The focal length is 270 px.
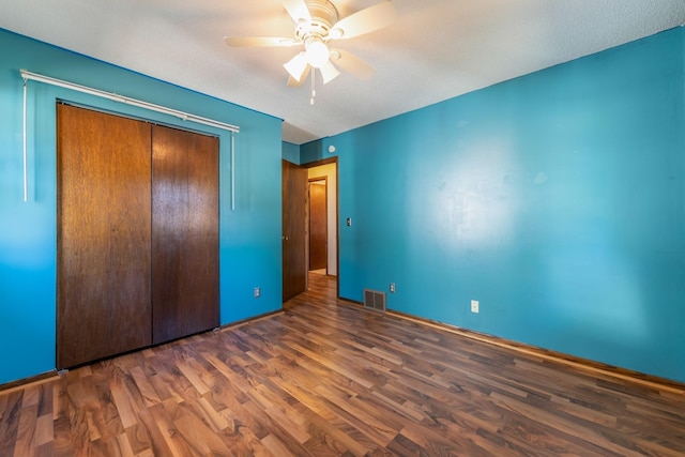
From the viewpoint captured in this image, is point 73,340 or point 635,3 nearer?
point 635,3

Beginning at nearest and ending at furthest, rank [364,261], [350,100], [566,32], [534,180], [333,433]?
[333,433] → [566,32] → [534,180] → [350,100] → [364,261]

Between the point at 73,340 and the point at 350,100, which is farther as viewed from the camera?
the point at 350,100

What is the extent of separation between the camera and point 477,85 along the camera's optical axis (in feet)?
8.73

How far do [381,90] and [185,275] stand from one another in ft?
9.11

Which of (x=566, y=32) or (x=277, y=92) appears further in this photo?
(x=277, y=92)

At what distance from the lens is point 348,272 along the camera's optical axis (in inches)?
160

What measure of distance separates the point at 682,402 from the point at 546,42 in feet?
8.73

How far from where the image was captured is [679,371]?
1898mm

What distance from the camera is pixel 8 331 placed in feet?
6.32

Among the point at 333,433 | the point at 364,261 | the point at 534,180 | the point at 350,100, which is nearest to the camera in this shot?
the point at 333,433

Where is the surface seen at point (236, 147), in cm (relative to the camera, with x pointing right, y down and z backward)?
(-125, -95, -312)

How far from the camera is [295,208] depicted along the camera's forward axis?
447 centimetres

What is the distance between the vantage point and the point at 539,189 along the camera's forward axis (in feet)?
8.00

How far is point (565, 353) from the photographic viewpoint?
2.31 m

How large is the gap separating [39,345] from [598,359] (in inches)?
173

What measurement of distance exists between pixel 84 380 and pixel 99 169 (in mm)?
1672

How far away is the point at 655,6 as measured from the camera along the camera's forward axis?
169 cm

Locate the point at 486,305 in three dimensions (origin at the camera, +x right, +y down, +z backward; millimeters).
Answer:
(1481, 793, -2750)

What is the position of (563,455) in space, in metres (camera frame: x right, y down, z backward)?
(1.13, 1.16, -1.37)

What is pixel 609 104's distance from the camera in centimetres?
213

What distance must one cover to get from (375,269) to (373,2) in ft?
9.41

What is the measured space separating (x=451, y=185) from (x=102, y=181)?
3.33 m
